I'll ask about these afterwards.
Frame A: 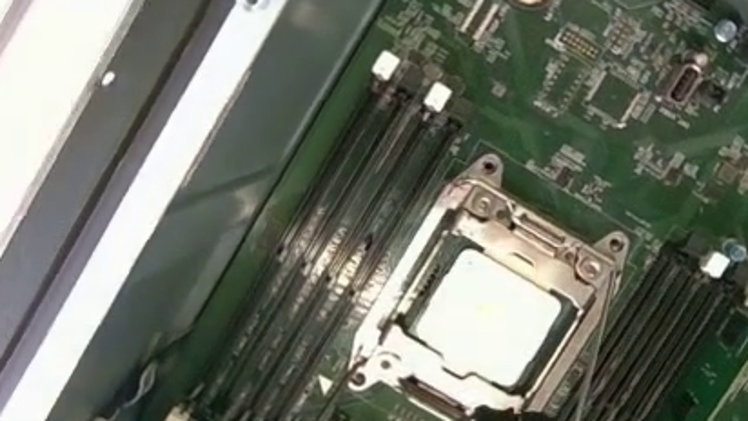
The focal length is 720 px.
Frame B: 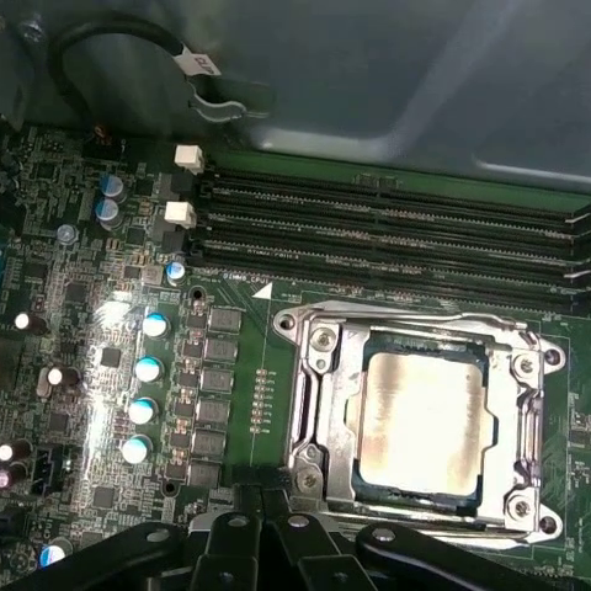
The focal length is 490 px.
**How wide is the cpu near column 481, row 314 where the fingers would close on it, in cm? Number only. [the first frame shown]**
4.5

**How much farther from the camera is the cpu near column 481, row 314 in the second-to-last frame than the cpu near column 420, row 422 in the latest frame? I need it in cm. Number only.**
10.5

